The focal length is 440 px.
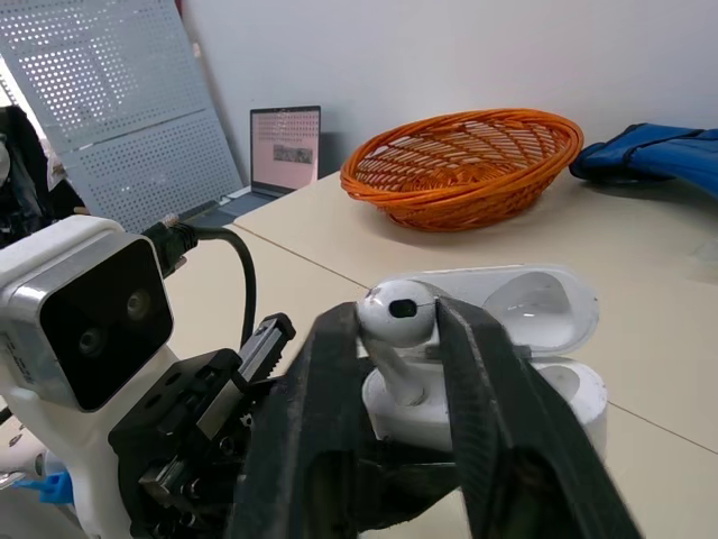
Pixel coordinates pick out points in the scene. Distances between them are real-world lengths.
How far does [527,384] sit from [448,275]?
5.1 centimetres

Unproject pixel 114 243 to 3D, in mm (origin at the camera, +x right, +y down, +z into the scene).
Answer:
(-74, -8, 130)

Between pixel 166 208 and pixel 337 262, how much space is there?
0.91m

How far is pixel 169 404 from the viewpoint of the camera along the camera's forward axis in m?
0.14

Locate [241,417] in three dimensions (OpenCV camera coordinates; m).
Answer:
(-0.043, 0.054, 0.157)

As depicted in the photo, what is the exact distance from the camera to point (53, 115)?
102.2 centimetres

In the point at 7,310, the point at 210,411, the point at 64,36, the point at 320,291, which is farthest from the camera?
the point at 64,36

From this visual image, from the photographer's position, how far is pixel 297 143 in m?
0.90

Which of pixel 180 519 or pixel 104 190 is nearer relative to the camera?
pixel 180 519

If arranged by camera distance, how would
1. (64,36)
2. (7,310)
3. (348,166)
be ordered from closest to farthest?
(7,310) → (348,166) → (64,36)

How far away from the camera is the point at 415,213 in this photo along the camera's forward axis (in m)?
0.49

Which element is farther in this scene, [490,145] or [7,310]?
[490,145]

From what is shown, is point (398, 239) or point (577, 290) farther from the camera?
point (398, 239)

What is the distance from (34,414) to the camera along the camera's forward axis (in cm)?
11.7

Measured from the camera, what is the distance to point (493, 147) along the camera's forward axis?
0.58 m

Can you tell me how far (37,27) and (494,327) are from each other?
1299mm

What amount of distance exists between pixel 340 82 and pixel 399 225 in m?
0.48

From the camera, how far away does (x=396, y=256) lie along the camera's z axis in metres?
0.45

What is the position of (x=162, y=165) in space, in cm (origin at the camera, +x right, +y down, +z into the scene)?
(-53.7, -28.1, 116.8)

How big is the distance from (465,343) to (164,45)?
1293mm

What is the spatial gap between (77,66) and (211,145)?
35.0cm

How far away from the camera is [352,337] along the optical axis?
0.256 ft

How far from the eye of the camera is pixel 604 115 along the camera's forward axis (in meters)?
0.52
